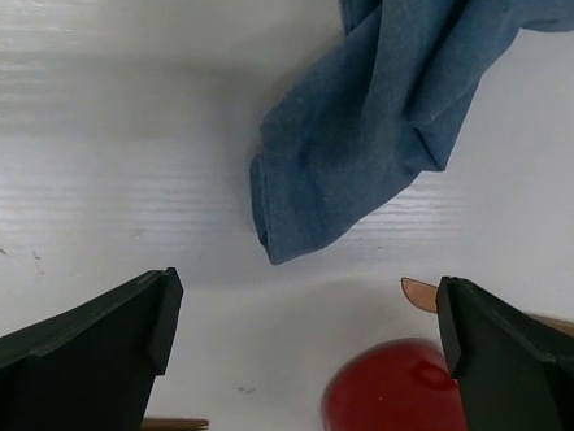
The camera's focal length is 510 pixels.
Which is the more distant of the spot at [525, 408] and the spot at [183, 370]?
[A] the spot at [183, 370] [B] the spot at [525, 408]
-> [A]
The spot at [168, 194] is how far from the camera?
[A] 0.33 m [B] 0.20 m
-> [B]
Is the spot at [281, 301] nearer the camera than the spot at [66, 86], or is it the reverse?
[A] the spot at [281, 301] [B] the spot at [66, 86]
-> [B]
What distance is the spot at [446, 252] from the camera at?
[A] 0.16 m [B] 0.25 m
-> [B]
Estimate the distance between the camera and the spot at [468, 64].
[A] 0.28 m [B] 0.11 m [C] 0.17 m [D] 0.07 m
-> [C]
